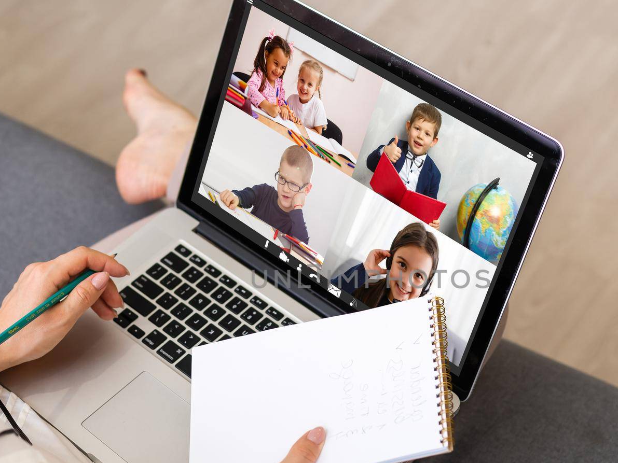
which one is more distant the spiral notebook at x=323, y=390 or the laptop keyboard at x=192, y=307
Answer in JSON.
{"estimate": "laptop keyboard"}
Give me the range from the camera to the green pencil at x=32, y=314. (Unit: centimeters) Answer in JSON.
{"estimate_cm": 76.6}
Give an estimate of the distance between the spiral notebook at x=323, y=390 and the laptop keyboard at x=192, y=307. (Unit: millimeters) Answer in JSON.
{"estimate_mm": 190}
